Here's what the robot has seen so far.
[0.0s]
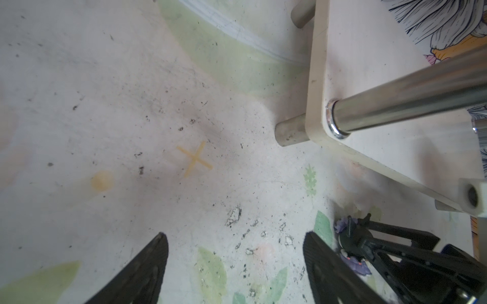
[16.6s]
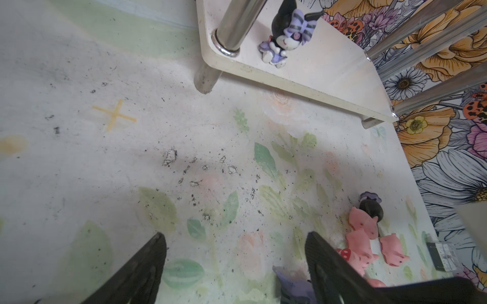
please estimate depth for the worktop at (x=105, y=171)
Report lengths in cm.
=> Approx. 13.8cm
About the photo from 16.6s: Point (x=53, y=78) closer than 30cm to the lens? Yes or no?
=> Yes
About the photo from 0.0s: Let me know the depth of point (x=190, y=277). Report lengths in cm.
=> Approx. 13.0cm
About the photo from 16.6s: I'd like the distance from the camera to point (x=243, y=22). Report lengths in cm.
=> Approx. 13.9cm
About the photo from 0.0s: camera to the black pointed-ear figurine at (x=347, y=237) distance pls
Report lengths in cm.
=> Approx. 19.8cm
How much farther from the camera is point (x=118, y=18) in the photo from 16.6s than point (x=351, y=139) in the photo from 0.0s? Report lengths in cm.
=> 4.7cm
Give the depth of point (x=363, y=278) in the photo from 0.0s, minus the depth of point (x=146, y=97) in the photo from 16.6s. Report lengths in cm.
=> 5.2cm
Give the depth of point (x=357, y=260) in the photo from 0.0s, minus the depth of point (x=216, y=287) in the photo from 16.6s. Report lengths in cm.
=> 4.4cm
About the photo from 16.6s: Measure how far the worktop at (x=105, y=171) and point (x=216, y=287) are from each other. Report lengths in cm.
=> Approx. 13.3cm
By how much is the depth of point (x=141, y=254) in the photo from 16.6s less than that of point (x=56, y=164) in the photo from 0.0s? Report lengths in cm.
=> 2.7cm
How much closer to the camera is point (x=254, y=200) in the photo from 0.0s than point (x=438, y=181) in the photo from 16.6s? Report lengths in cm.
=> 39.4cm
